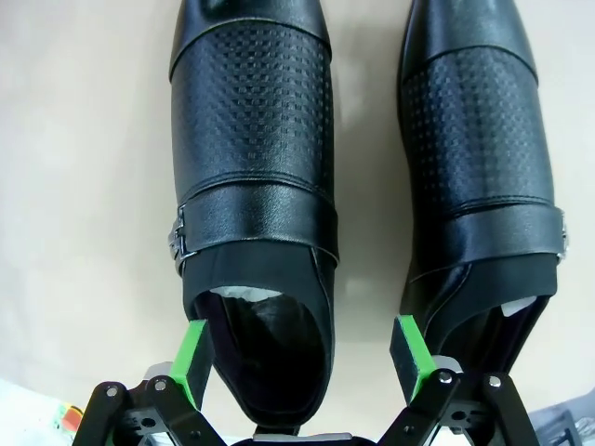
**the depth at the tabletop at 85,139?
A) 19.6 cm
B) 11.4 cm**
A

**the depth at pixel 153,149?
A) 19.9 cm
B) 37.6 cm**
A

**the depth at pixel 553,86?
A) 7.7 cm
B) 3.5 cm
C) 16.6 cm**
C

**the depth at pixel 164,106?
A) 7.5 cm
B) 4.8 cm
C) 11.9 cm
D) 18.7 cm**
D

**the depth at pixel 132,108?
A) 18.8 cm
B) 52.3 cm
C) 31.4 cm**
A

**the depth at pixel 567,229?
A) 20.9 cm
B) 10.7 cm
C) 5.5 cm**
A

